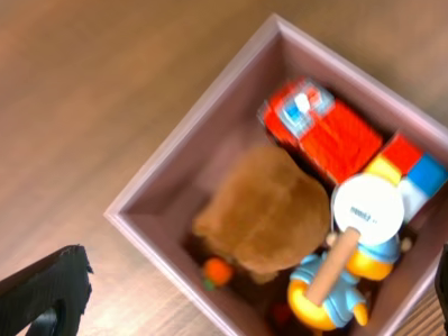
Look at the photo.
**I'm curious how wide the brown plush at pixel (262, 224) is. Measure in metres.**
0.081 metres

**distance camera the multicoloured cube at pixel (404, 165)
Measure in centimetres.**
27.9 centimetres

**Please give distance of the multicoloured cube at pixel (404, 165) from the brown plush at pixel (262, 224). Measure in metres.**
0.118 metres

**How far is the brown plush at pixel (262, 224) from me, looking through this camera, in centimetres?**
26.5 centimetres

